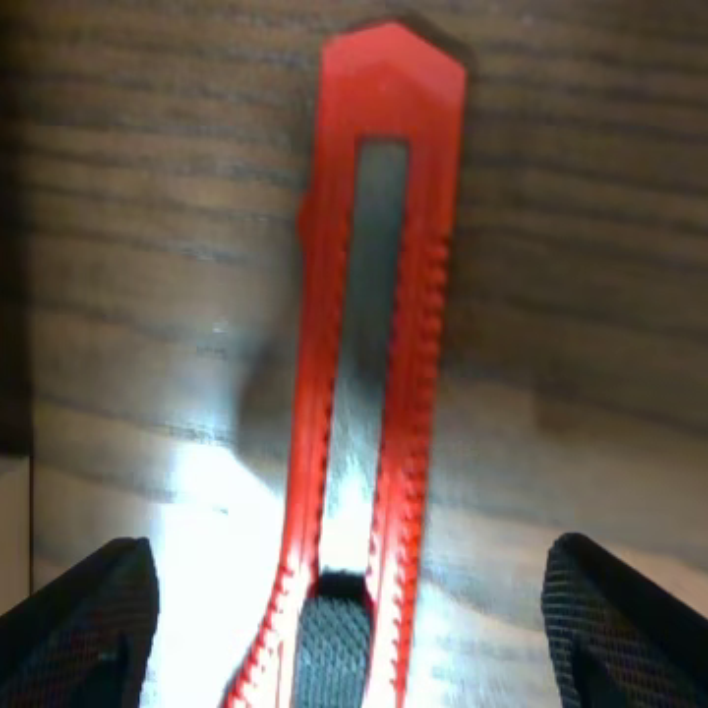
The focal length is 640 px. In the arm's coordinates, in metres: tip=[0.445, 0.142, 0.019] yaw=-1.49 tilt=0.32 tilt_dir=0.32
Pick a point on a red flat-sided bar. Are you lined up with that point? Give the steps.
Red flat-sided bar: pixel (390, 89)
Going straight down, the gripper lands at: (356, 531)
Offset right in the picture ≈ 0.005 m
Offset up in the picture ≈ 0.077 m
Picture right, in the arm's axes = (cos(yaw), sin(yaw)) = (cos(-1.49), sin(-1.49)) = (0.081, -0.997)
Picture up, in the arm's axes = (-sin(yaw), cos(yaw)) = (0.997, 0.081)
Move = offset right × picture right + offset up × picture up = 0.005 × (0.081, -0.997) + 0.077 × (0.997, 0.081) = (0.077, 0.001) m
Goal = tip + move = (0.445, 0.142) + (0.077, 0.001) = (0.522, 0.143) m
Length of the move = √(0.077² + 0.001²) = 0.077 m
Lined up (within 0.02 m)? 0.077 ≥ 0.02, so no
